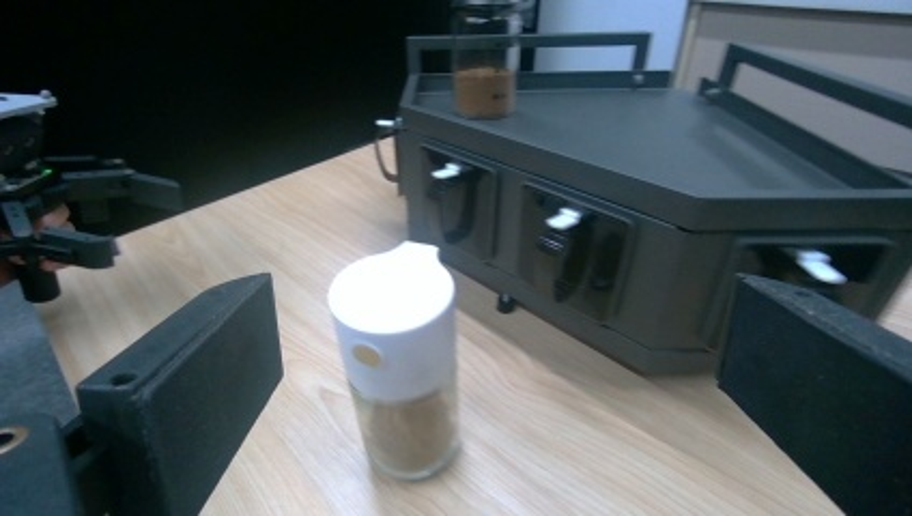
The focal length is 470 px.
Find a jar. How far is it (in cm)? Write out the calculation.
Location: (396, 355)
Opposite edges: (346, 377), (454, 350)
Size in pixels = √((454 − 346)² + (377 − 350)²) = 111 px
Real size ≈ 5.6 cm
Depth = focal length × real size ÷ size in pixels = 470 × 5.6 ÷ 111 = 23.7 cm
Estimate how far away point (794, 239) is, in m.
0.25
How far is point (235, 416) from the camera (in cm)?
7.8
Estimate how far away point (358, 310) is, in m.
0.22
